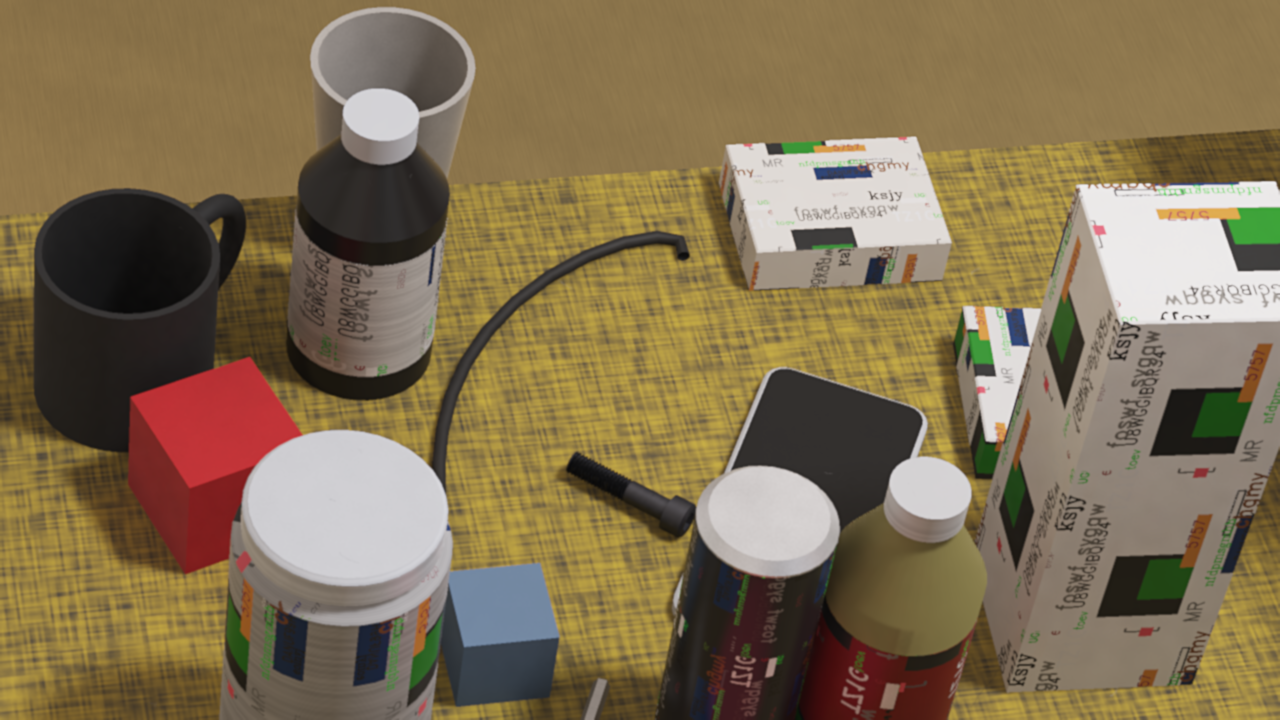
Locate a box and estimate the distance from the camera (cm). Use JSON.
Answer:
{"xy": [833, 213], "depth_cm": 163.6}

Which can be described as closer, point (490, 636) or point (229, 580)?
point (229, 580)

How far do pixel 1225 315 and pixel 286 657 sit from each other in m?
0.358

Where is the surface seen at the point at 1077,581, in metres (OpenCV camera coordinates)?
(0.169, 0.086, 1.448)

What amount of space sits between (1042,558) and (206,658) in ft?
1.073

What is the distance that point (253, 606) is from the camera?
1.324 m

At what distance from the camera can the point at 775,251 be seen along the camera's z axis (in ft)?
5.304

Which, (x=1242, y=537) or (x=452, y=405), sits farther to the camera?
(x=452, y=405)

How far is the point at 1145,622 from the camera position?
147.4cm

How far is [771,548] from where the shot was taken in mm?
1354

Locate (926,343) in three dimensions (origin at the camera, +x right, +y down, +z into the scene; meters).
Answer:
(0.124, -0.007, 1.624)

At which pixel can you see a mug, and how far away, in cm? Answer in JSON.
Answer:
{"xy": [125, 275], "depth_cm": 155.1}

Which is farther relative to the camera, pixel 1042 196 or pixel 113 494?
pixel 1042 196

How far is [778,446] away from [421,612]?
275 mm

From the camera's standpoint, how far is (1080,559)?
1438 mm

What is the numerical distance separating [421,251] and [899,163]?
259 millimetres

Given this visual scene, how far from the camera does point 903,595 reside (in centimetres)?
137.1

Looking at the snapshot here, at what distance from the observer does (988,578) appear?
1517 mm

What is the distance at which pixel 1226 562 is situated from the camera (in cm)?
145.3
